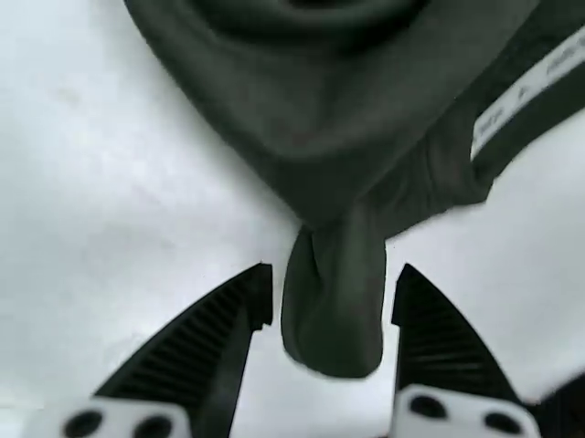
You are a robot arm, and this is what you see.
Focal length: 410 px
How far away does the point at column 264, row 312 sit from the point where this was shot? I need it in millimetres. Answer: The point at column 264, row 312 sits about 128 mm away.
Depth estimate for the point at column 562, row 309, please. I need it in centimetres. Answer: That's 22.8 cm.
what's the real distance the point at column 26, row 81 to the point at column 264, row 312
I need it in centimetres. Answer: About 14.1 cm.
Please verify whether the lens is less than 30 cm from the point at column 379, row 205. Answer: Yes.
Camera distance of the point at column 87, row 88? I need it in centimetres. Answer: 17.4 cm from the camera.
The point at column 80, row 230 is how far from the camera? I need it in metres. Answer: That's 0.204 m.
